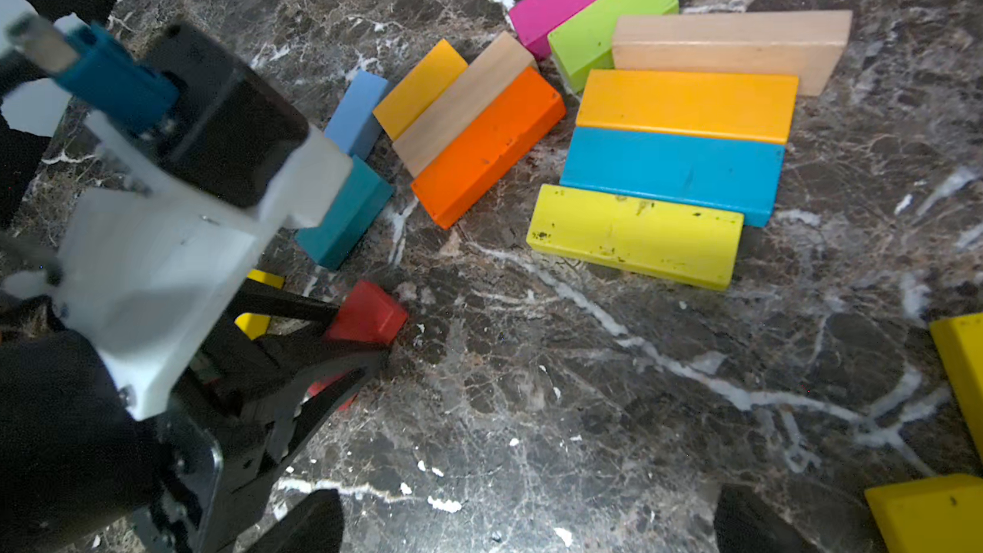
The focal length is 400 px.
the top yellow block at [730, 106] width (real): 3 centimetres.
the shorter yellow block at [660, 238] span: 9 centimetres.
the top yellow block at [730, 106] end-to-end length: 9 centimetres.
the shorter yellow block at [660, 238] width estimate: 3 centimetres.
